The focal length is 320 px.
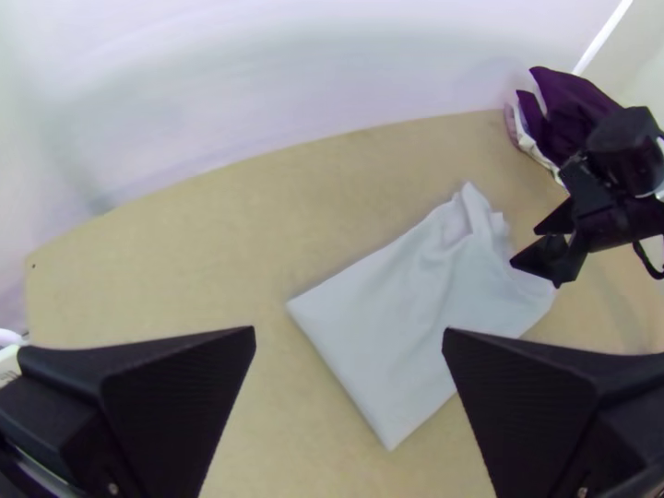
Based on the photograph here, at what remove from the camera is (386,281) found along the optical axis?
1.284ft

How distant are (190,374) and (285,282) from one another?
31.2 cm

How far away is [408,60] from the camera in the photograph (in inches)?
19.94

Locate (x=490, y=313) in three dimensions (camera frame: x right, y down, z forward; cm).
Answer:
(21.4, 8.7, 38.9)

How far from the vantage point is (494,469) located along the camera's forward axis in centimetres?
6.5

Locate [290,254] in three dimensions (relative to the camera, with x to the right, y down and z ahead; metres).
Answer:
(-0.052, 0.006, 0.395)

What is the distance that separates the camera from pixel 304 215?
16.55 inches

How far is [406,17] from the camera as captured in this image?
418mm

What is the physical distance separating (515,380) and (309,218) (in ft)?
1.217

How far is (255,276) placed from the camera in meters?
0.377

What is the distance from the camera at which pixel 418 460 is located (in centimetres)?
30.3

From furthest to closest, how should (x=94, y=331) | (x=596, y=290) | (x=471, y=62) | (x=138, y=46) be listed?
(x=471, y=62)
(x=596, y=290)
(x=94, y=331)
(x=138, y=46)

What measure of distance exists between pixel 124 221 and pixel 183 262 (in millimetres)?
123

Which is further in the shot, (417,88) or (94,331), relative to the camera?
(417,88)

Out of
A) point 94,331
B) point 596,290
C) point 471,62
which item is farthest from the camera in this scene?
point 471,62

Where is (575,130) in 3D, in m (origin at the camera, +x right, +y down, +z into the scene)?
(0.447, -0.224, 0.430)

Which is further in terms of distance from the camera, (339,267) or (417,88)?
(417,88)

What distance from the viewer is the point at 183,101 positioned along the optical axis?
1.305 feet

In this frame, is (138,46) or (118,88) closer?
(138,46)

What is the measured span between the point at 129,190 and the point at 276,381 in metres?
0.415

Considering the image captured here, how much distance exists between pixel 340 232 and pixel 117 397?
0.378 meters

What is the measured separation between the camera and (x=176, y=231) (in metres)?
0.388

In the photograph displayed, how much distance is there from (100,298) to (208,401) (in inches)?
14.89
